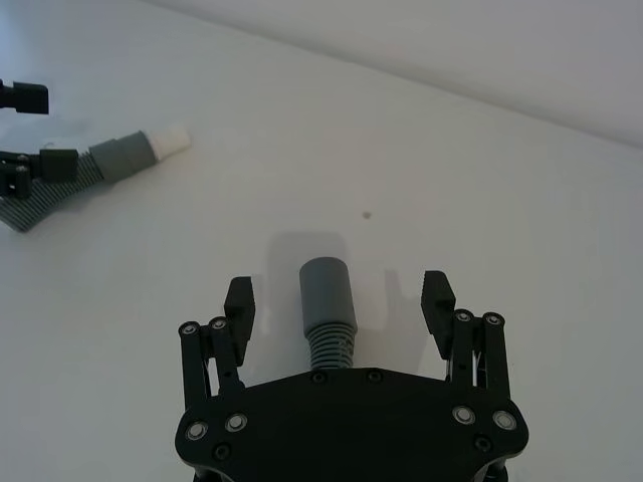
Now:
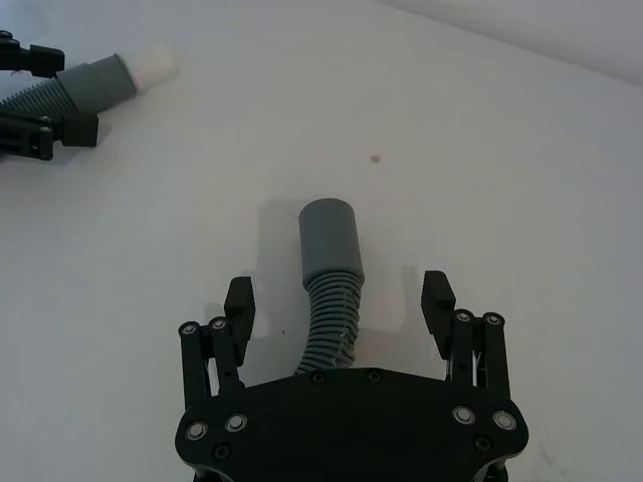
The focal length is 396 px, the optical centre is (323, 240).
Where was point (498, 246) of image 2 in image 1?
[474, 290]
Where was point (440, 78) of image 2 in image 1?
[421, 140]
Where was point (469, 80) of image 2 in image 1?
[447, 141]
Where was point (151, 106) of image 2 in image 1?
[168, 173]
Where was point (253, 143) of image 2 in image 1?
[257, 203]
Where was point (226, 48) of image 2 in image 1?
[233, 118]
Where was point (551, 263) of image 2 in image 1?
[521, 304]
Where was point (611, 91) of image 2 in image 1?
[572, 147]
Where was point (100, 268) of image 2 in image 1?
[126, 318]
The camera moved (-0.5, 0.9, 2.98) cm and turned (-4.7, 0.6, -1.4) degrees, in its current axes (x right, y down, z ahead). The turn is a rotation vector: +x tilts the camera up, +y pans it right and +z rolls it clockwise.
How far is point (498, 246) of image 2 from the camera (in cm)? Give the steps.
Same point in image 1: (474, 290)
Lens distortion: small
Without the rotation = (474, 290) rotated by (4.7, -0.6, 1.4) degrees = (467, 261)
Parallax in x = 467 - 498 = -31 px
Pixels from centre = 467 - 323 = 144 px
Depth = (focal length × move right - pixels from centre × move ahead) / parallax = (396 × (-0.5) - 144 × 2.98) / (-31) = (-198 - 429.12) / (-31) = -627.12 / (-31) = 20.2 cm
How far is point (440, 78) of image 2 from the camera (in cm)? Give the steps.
Same point in image 1: (421, 140)
Lens distortion: small
Without the rotation = (421, 140) rotated by (4.7, -0.6, 1.4) degrees = (422, 107)
Parallax in y = 107 - 78 = 29 px
Pixels from centre = 107 - 240 = -133 px
Depth = (focal length × move down - pixels from centre × move ahead) / parallax = (396 × 0.9 - (-133) × 2.98) / 29 = (356.4 - (-396.34)) / 29 = 752.74 / 29 = 26.0 cm
